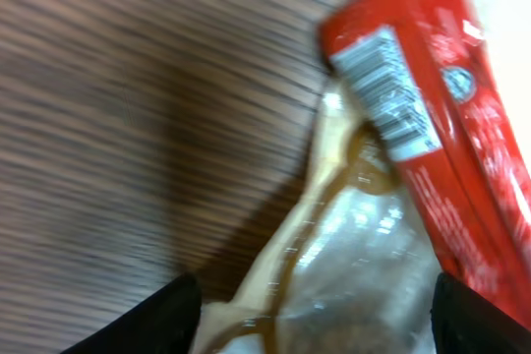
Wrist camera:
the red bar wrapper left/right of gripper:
Right.
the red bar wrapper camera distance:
3 inches.
